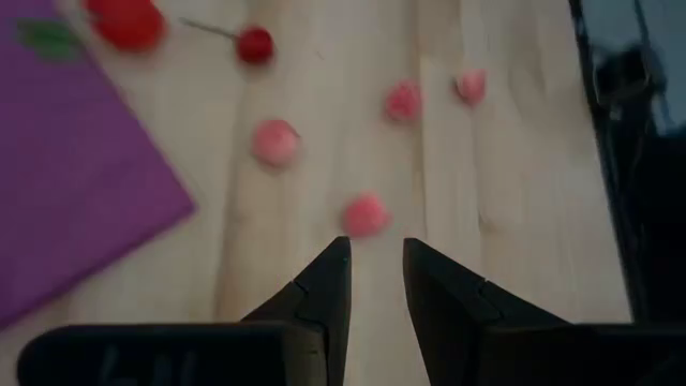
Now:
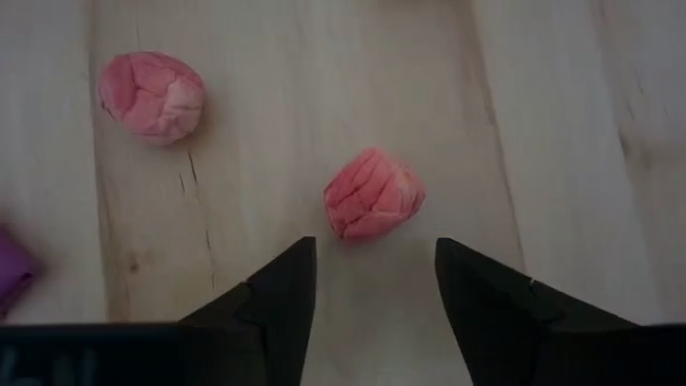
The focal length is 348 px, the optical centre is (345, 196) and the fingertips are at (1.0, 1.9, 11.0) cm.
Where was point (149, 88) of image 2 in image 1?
[283, 137]
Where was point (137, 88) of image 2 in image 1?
[276, 135]
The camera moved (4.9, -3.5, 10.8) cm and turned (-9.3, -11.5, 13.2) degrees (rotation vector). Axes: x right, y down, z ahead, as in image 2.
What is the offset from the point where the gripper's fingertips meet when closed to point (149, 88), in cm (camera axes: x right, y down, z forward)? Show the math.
In image 1: (283, 137)
Lens distortion: small
Corrected for the turn = (283, 137) rotated by (9.3, 11.5, -13.2) degrees = (333, 87)
Parallax in x = 333 - 149 = 184 px
Pixels from centre = 333 - 345 = -12 px
Depth = (focal length × move right - pixels from centre × move ahead) / parallax = (348 × 4.9 - (-12) × 10.8) / 184 = (1705.2 - (-129.6)) / 184 = 1834.8 / 184 = 10.0 cm
Right of the camera = (x - centre x) × depth / focal length = (149 - 345) × 10.0 / 348 = -5.6 cm
Down from the camera = (y - centre y) × depth / focal length = (88 - 196) × 10.0 / 348 = -3.1 cm
From the fingertips = (right, down, depth) - fingertips = (-5.6, -3.1, 10.0) - (1.0, 1.9, 11.0) = (-6.6, -5.0, -1.0) cm
Would closing now pinch that exact spot? no
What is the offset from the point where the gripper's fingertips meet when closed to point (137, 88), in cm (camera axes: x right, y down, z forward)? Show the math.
In image 1: (276, 135)
Lens distortion: small
Corrected for the turn = (276, 135) rotated by (9.3, 11.5, -13.2) degrees = (326, 87)
Parallax in x = 326 - 137 = 189 px
Pixels from centre = 326 - 345 = -19 px
Depth = (focal length × move right - pixels from centre × move ahead) / parallax = (348 × 4.9 - (-19) × 10.8) / 189 = (1705.2 - (-205.2)) / 189 = 1910.4 / 189 = 10.1 cm
Right of the camera = (x - centre x) × depth / focal length = (137 - 345) × 10.1 / 348 = -6.0 cm
Down from the camera = (y - centre y) × depth / focal length = (88 - 196) × 10.1 / 348 = -3.1 cm
From the fingertips = (right, down, depth) - fingertips = (-6.0, -3.1, 10.1) - (1.0, 1.9, 11.0) = (-7.0, -5.0, -0.9) cm
Would closing now pinch that exact spot? no
